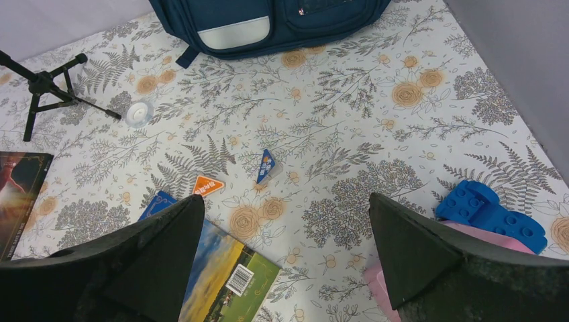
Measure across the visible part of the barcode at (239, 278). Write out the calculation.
Actual size ≈ 3.1 cm
Opposite edges: (232, 291), (246, 268)
Size in pixels = sqrt((246 - 232)^2 + (291 - 268)^2) = 27 px
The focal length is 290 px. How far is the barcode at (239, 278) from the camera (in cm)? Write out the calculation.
Distance from the camera = focal length * actual size / size in pixels = 290 * 3.1 / 27 = 33.3 cm
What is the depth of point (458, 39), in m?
0.413
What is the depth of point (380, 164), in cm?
37.1
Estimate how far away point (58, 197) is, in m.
0.460
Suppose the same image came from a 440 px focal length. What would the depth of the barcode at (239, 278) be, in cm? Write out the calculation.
Distance from the camera = focal length * actual size / size in pixels = 440 * 3.1 / 27 = 50.5 cm
